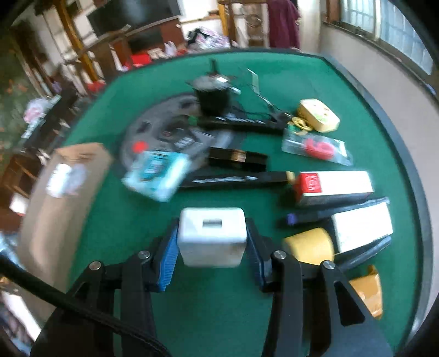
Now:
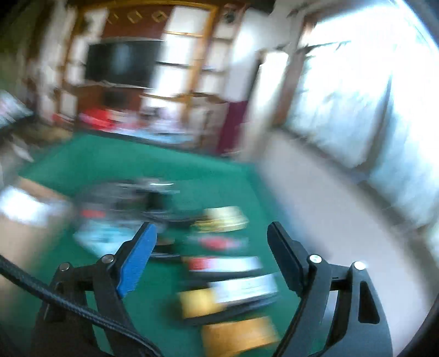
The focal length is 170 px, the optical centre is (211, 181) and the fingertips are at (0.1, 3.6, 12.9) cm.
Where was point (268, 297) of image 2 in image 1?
[383, 238]
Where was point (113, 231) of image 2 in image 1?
[171, 158]
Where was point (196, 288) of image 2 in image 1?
[304, 223]
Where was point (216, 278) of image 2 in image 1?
[327, 205]
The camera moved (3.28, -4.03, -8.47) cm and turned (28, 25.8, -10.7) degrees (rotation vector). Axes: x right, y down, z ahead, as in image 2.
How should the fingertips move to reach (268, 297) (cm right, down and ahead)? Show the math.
In image 1: (383, 238)
Lens distortion: too large to triangulate
Depth ≈ 21.7 cm
Right of the camera ≈ 9.3 cm
Down from the camera ≈ 18.9 cm
Offset = (right, down, depth) - fingertips = (9.3, 18.9, 21.7) - (0.1, 3.6, 12.9) = (9.2, 15.3, 8.8) cm
Would the fingertips close on that exact spot? no
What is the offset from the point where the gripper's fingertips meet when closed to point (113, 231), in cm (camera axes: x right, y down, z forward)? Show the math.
In image 1: (171, 158)
Lens distortion: too large to triangulate
Depth ≈ 23.9 cm
Right of the camera ≈ -16.2 cm
Down from the camera ≈ 8.4 cm
Offset = (right, down, depth) - fingertips = (-16.2, 8.4, 23.9) - (0.1, 3.6, 12.9) = (-16.3, 4.8, 11.0) cm
Would the fingertips close on that exact spot? no
